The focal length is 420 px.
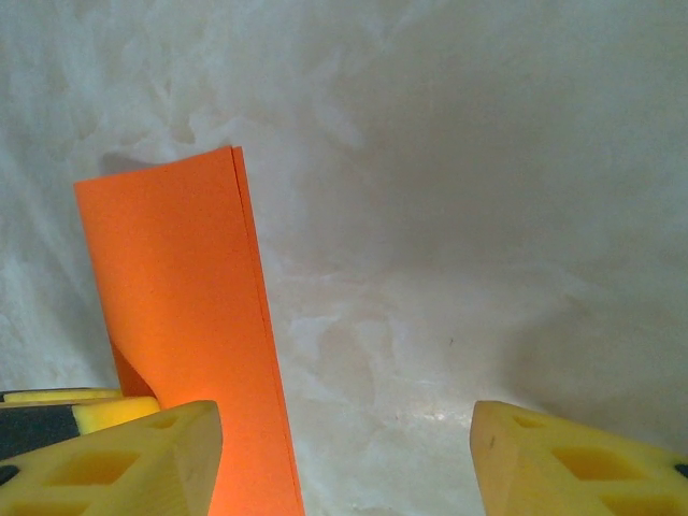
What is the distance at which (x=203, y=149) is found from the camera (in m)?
0.15

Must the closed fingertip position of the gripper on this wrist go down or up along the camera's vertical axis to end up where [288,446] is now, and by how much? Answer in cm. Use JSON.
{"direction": "down", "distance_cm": 3.2}

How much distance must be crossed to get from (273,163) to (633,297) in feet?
0.32

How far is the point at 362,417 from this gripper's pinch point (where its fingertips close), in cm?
3.9

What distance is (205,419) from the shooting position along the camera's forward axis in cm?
8.5

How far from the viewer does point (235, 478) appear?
0.583 ft

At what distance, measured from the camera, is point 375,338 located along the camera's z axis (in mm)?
121

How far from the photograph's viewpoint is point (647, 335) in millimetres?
82

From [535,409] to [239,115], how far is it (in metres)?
0.12

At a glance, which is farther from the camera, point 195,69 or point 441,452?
point 195,69

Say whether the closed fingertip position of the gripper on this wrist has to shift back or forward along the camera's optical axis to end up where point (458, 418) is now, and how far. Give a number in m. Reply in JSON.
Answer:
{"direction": "forward", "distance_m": 0.017}

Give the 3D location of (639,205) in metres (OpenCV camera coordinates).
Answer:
(0.055, -0.011, 0.079)

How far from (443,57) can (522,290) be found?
0.06 meters

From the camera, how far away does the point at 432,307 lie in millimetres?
108

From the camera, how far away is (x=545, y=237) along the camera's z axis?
0.292 ft

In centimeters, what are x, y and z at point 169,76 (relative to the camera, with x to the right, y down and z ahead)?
(-6.2, -6.6, 14.9)

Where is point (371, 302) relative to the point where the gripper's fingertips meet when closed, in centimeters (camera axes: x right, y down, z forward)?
(0.7, -2.4, 2.6)

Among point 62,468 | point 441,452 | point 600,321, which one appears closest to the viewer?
point 62,468

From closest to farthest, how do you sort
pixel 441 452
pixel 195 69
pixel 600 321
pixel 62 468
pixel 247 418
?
pixel 62 468
pixel 600 321
pixel 441 452
pixel 195 69
pixel 247 418

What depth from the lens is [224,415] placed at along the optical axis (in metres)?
0.17

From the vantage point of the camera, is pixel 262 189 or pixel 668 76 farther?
pixel 262 189

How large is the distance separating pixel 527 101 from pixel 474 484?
0.10m

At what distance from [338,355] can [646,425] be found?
7.8 centimetres

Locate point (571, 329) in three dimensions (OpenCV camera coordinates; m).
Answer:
(0.049, 0.014, 0.090)

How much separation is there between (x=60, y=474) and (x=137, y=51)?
149 millimetres

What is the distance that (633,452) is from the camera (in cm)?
6.7
